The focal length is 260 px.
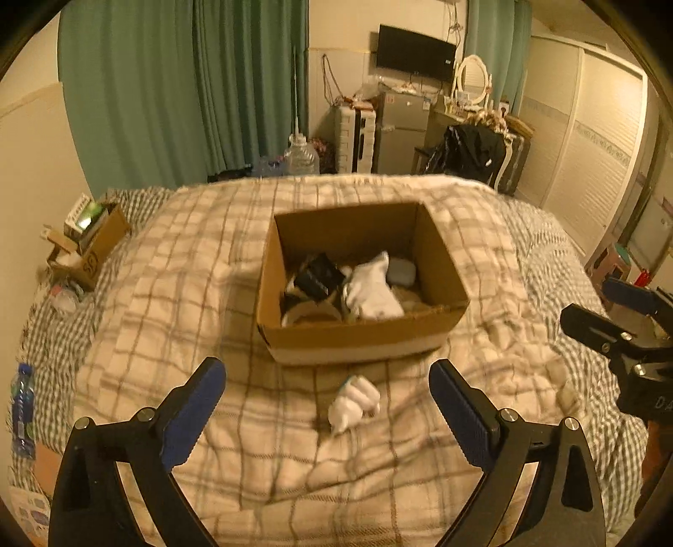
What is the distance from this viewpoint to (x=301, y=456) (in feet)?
0.76

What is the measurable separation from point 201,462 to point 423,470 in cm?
23.6

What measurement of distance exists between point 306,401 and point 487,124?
1.84 metres

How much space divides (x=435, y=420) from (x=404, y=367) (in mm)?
82

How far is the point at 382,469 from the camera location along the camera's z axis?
20.8 cm

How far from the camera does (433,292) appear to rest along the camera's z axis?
1.069 feet

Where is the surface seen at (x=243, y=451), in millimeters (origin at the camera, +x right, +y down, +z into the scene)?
(-97, 186, 224)

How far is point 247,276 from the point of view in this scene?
39.1cm

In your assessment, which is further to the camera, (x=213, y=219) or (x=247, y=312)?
(x=213, y=219)

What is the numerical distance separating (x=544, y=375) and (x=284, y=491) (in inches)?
14.47

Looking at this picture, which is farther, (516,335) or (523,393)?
(516,335)

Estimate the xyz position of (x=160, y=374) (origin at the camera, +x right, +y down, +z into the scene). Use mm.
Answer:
(-222, 120, 262)

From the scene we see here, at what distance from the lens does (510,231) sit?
48.6 centimetres

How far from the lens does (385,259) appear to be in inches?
13.81

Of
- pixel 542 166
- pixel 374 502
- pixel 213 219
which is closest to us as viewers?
pixel 374 502

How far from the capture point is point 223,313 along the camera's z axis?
34.5 centimetres

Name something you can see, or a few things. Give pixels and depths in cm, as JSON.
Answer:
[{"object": "pale blue-grey rounded case", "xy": [401, 271], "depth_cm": 37.5}, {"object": "plaid bedspread", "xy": [176, 269], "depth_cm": 37.9}, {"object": "tape roll", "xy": [309, 314], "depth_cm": 33.4}, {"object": "open cardboard box", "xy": [358, 336], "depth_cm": 25.1}, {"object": "small white balled sock", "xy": [353, 399], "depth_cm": 25.4}]

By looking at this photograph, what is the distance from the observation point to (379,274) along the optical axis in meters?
0.33
